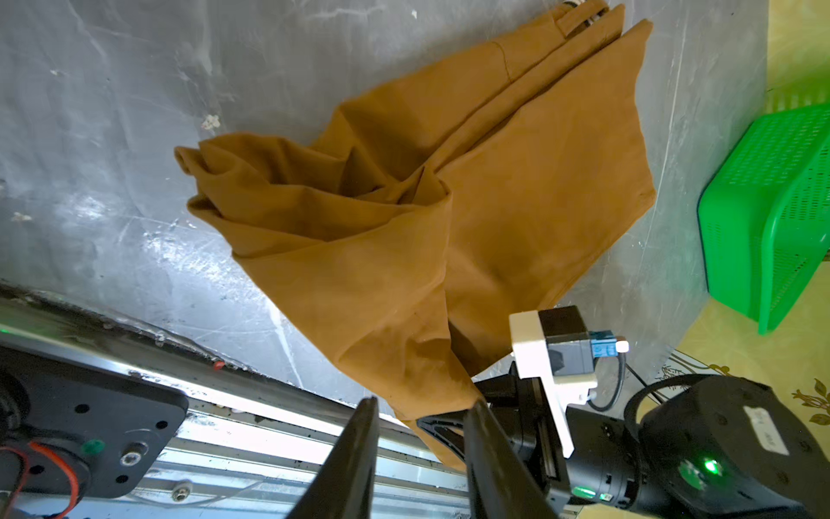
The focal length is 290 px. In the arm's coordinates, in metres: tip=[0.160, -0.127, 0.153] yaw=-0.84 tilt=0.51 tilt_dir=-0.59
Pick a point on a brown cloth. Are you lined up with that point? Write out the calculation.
Brown cloth: at (471, 181)
Spot straight below the gripper: (324, 262)
Error right in the picture ≈ 0.115 m
Error up in the picture ≈ 0.052 m
Picture right, in the arm's axes = (cos(yaw), sin(yaw)) = (cos(-0.84), sin(-0.84)) = (0.667, -0.745)
Picture up, in the arm's axes = (-sin(yaw), cos(yaw)) = (0.745, 0.667)
Move = error right × picture right + error up × picture up = 0.115 × (0.667, -0.745) + 0.052 × (0.745, 0.667) = (0.115, -0.051) m
New position = tip + move = (0.160, -0.127) + (0.115, -0.051) = (0.275, -0.178) m
Distance to move = √(0.115² + (-0.051)²) = 0.126 m
Lined up (within 0.02 m)? 0.126 ≥ 0.02, so no
